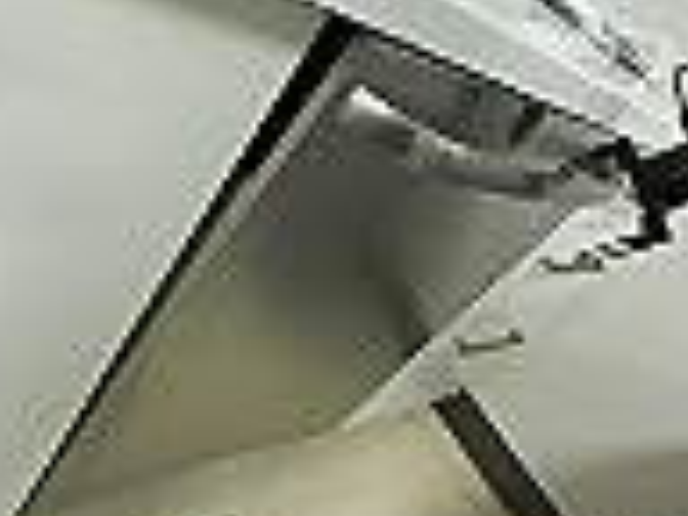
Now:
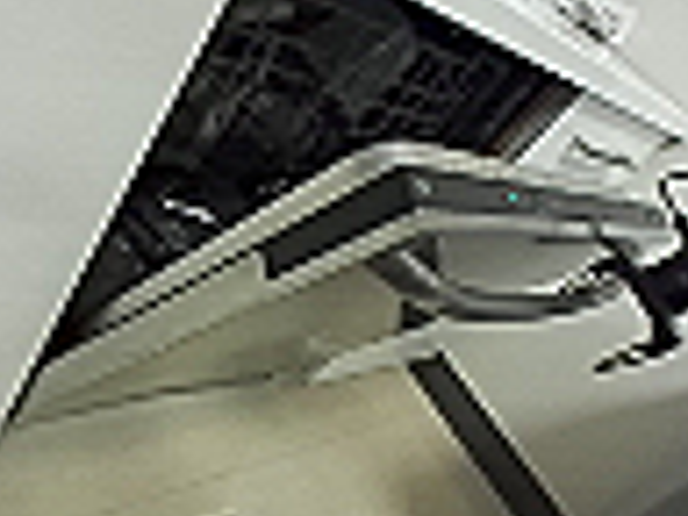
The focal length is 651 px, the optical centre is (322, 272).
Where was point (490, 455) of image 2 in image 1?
[519, 497]
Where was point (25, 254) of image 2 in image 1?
[56, 345]
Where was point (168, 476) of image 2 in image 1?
out of view
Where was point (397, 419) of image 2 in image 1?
[421, 459]
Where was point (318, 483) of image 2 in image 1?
out of view
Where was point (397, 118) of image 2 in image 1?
hidden
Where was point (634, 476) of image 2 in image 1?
out of view
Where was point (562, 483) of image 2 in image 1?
out of view
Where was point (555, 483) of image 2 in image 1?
out of view
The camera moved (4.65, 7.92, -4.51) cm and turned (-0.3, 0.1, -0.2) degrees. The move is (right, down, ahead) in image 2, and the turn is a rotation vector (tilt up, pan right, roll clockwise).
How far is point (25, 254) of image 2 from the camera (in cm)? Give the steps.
Match in image 1: (56, 345)
Lens distortion: small
Without the rotation = (56, 345) rotated by (0.3, -0.1, 0.2) degrees = (55, 341)
Parallax in y = 341 - 254 = 87 px
Pixels from centre = 341 - 272 = 69 px
Depth = (focal length · move down - pixels from centre · move ahead) / parallax = (651 · 7.92 - 69 · (-4.51)) / 87 = (5155.92 - (-311.19)) / 87 = 5467.11 / 87 = 62.8 cm
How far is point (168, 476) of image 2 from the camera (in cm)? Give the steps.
Match in image 1: out of view, so can't triangulate
Depth by eye ≈ 112.7 cm
